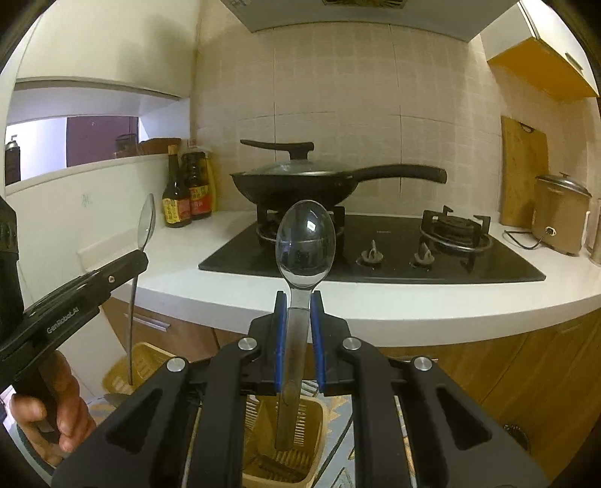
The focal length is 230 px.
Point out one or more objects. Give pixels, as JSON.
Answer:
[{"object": "holder", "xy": [320, 431]}]

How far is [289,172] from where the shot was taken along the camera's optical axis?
1.363ft

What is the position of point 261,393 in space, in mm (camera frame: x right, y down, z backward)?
(-13, 49, -64)

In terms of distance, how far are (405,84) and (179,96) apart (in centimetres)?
86.7

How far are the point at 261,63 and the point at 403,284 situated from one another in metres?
0.890

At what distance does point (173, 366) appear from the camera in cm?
6.1

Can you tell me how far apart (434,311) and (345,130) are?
67.4cm

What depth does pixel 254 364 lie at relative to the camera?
0.072 m

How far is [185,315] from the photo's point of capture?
33.2 cm

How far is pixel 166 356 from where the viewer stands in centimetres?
16.9

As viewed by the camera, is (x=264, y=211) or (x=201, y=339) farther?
(x=264, y=211)

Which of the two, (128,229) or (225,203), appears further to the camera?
(225,203)

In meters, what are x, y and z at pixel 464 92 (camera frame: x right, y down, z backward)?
(0.626, -0.579, -0.560)

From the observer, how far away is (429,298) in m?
0.291

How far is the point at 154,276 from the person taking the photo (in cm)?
37.7

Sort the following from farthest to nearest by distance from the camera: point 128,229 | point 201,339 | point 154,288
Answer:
point 128,229 > point 201,339 > point 154,288

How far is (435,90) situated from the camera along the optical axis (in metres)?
0.593

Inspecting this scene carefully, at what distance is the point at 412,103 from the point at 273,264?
2.419ft
